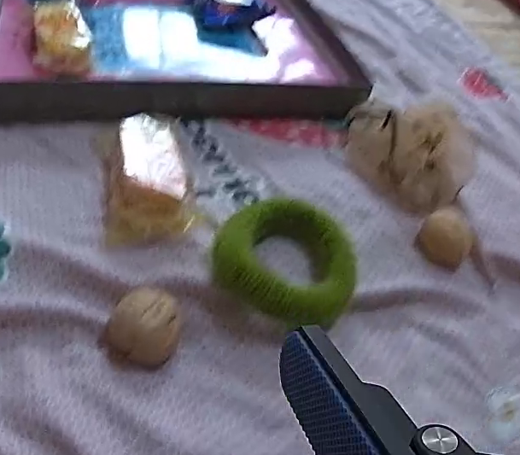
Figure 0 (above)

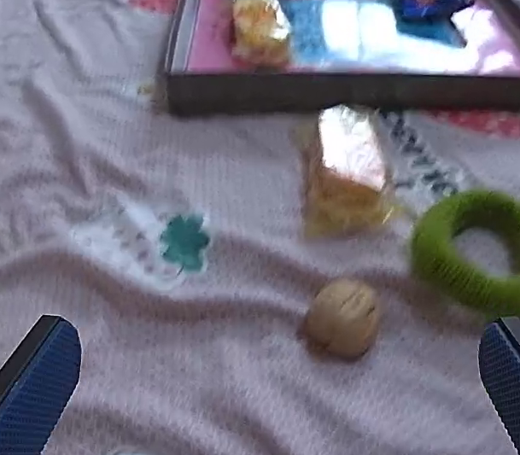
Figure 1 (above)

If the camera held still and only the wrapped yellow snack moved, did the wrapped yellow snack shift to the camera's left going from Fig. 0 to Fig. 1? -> No.
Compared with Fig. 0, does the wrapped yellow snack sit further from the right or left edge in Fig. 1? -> Left.
